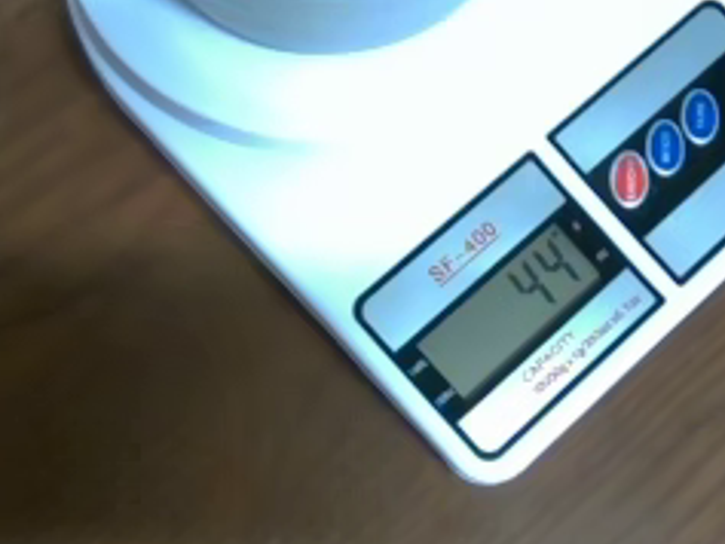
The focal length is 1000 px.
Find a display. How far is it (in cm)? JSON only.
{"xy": [515, 304], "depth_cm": 26.6}
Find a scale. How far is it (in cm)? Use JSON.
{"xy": [503, 181], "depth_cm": 27.0}
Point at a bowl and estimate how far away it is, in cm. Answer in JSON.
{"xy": [319, 22], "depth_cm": 23.1}
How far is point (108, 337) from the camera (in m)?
0.28
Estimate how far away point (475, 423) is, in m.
0.26
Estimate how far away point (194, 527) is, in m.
0.27
